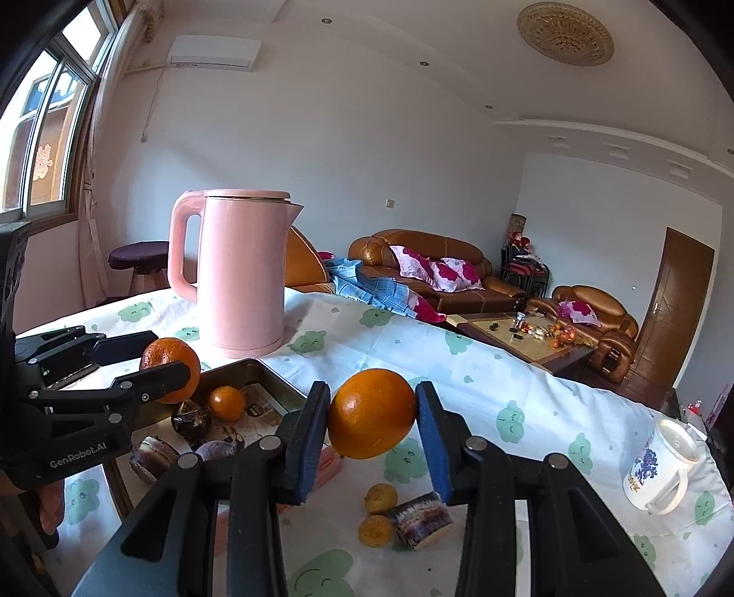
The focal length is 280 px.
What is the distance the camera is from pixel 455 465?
0.230 feet

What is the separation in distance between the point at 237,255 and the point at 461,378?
34.2cm

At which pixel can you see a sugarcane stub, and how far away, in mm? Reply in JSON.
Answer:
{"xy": [425, 519], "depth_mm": 161}

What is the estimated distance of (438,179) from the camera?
10.015ft

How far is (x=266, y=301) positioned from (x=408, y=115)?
3.106 m

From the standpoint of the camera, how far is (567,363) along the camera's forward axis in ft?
4.636

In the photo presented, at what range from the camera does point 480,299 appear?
268.3 cm

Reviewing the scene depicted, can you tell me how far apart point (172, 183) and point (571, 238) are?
4.854m

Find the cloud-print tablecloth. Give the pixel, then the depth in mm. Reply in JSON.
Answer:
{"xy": [505, 381], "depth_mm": 360}

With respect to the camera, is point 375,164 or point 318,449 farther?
point 375,164

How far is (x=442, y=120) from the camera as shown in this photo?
2.730 m

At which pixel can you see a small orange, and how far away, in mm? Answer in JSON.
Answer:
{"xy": [227, 403], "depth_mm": 243}

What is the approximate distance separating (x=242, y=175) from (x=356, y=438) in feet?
8.141

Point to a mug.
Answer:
(661, 469)

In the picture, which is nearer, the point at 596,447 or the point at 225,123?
the point at 596,447

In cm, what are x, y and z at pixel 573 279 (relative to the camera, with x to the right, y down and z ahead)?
(297.2, -53.3, 331.7)

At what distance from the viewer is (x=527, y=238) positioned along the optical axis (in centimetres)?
390.9

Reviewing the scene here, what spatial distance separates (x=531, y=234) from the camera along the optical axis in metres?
3.852

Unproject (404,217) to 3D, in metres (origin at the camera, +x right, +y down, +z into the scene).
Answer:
(0.380, -1.105, 3.005)

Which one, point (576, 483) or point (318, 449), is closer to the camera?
point (576, 483)

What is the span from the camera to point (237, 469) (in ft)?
0.209
